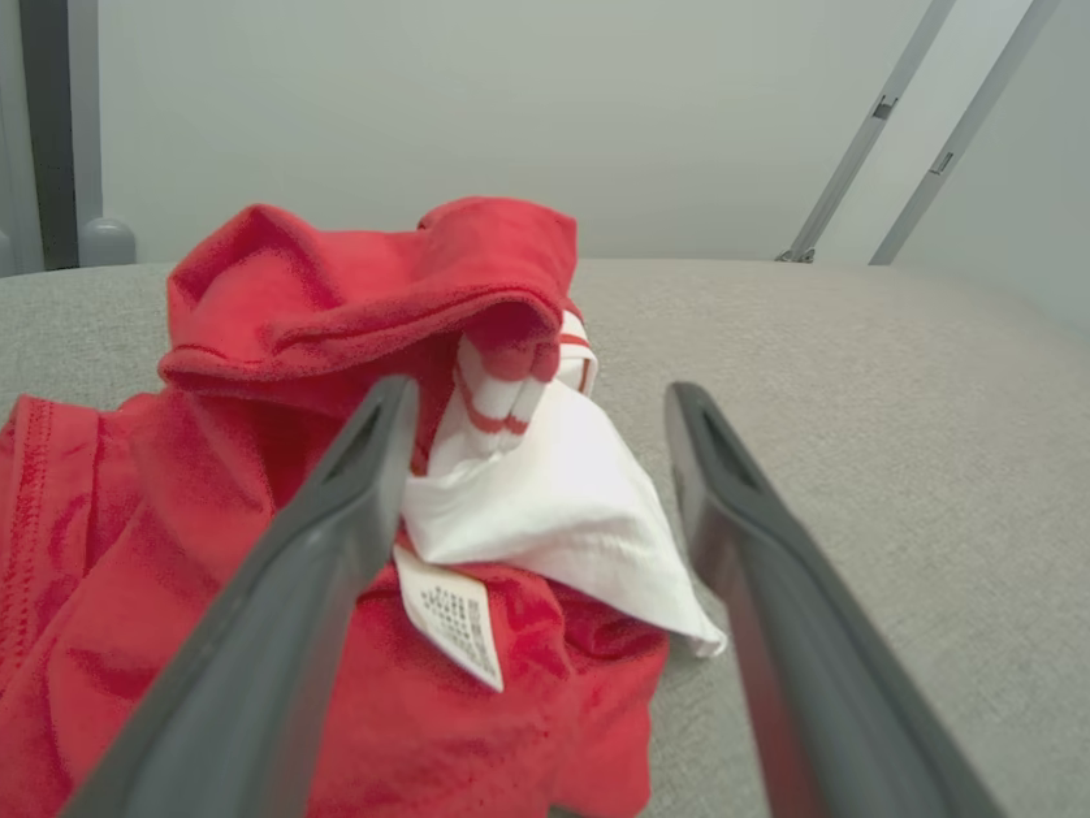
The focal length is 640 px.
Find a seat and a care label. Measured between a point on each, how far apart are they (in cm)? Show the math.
Seat: at (955, 448), depth: about 34.8 cm
Care label: at (453, 617), depth: about 13.5 cm
Difference across the image: about 24.7 cm
Depth difference = 34.8 - 13.5 = 21.3 cm
Total distance = sqrt(difference across the image^2 + depth difference^2) = sqrt(24.7^2 + 21.3^2) = 32.6 cm
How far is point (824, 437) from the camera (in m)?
0.32
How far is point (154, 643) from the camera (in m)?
0.12
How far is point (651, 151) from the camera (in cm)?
83.4
